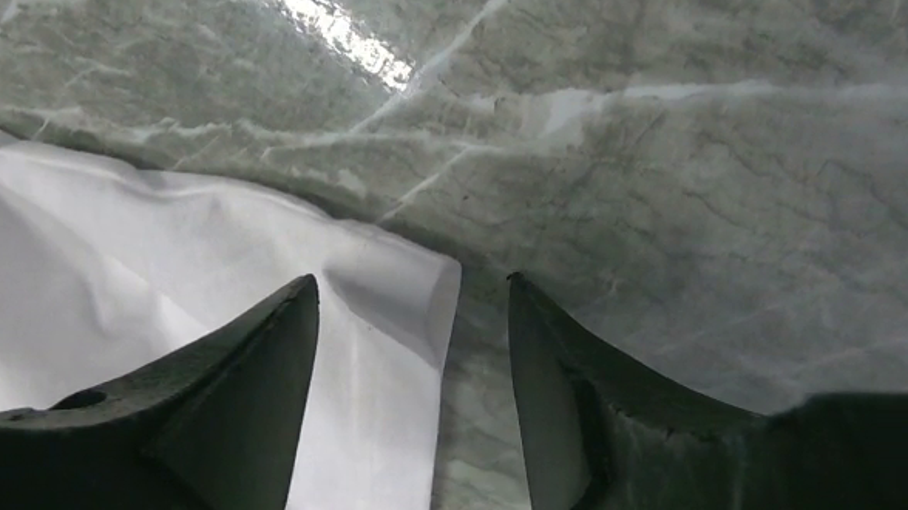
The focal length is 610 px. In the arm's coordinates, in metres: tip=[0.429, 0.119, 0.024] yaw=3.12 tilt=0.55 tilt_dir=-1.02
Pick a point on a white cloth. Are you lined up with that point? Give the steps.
White cloth: at (74, 265)
Where the gripper would land: (418, 279)
Offset right in the image ≈ -0.121 m
Offset up in the image ≈ -0.017 m (measured in the arm's xy plane; from this camera angle, the point appears above the landing spot)
Image right, in the arm's axes = (cos(yaw), sin(yaw)) = (cos(3.12), sin(3.12)) = (-1.000, 0.022)
Image up, in the arm's axes = (-sin(yaw), cos(yaw)) = (-0.022, -1.000)
Move = offset right · image right + offset up · image up = -0.121 · (-1.000, 0.022) + (-0.017) · (-0.022, -1.000) = (0.121, 0.014) m
Target = tip + move = (0.429, 0.119) + (0.121, 0.014) = (0.550, 0.133) m
Distance to move = √(0.121² + 0.014²) = 0.122 m
Lined up (within 0.02 m)? 0.122 ≥ 0.02, so no
